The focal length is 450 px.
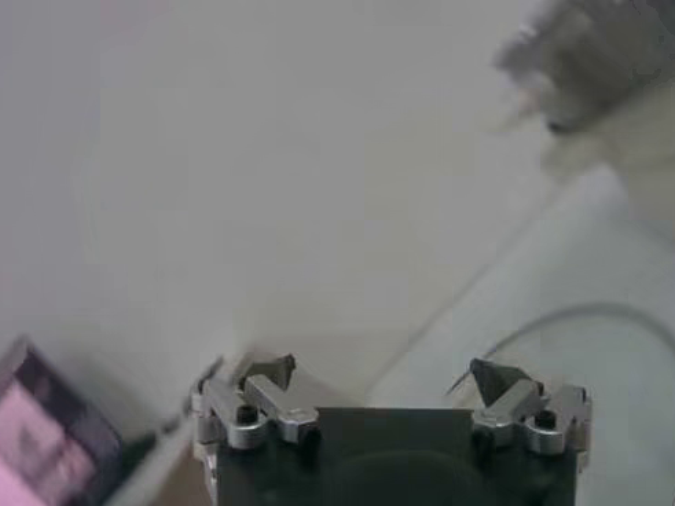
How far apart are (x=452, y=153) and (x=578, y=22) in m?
0.428

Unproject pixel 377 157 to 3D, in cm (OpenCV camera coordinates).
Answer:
(6.2, -14.7, 69.5)

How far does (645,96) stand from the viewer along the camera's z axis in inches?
10.19

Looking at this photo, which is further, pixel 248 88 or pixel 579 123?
pixel 248 88

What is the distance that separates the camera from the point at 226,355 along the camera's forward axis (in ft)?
2.271

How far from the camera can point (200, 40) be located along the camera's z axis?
68.9cm

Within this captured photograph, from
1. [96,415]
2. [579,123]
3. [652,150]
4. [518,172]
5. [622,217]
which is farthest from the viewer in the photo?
[96,415]

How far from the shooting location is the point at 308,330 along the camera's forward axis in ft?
2.452

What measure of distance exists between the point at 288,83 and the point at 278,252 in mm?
259

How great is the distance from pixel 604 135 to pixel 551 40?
0.246 ft

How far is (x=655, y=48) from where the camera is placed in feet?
0.787

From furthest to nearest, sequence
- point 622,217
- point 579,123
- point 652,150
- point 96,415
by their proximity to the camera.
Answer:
point 96,415
point 622,217
point 579,123
point 652,150

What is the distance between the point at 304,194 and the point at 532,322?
388mm

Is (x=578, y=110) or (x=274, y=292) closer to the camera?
(x=578, y=110)

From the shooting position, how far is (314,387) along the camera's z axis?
76.2 centimetres

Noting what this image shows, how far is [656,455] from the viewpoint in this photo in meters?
0.272

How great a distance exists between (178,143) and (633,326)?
2.143 ft

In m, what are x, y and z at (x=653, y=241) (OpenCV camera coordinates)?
(0.304, -0.011, 0.413)

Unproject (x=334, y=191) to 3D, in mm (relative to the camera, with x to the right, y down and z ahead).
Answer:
(-3, -95, 709)

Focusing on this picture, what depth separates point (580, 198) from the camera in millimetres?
602

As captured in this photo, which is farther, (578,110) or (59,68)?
(59,68)

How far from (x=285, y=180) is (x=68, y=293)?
1.356ft

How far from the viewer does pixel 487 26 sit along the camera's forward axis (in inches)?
25.58
